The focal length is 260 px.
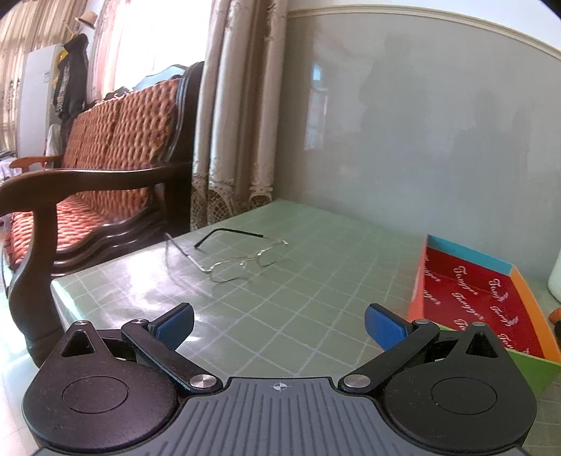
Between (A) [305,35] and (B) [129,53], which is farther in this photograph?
(B) [129,53]

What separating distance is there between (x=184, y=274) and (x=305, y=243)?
198mm

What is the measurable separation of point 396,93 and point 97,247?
2.647ft

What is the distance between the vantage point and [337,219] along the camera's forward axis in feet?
1.817

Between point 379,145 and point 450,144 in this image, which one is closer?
point 450,144

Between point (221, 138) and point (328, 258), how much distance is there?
39.1cm

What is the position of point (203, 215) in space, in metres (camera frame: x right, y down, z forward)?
(-0.194, -0.069, 0.648)

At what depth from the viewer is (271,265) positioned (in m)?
0.338

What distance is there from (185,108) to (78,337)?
28.84 inches

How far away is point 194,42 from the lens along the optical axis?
79.8 cm

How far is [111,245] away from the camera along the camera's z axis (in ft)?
1.916

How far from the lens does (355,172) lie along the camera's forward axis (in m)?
0.581

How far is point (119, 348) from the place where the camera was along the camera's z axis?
0.079 metres

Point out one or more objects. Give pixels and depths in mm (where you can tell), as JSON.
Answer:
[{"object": "wooden sofa", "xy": [87, 196]}, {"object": "box", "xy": [470, 294], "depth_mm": 303}]

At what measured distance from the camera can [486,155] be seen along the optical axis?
40.0 centimetres

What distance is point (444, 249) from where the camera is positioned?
13.50 inches

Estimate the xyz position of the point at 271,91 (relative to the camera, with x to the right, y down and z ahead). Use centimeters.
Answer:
(-1.9, -36.6, 56.0)

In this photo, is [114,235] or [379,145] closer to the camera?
[379,145]
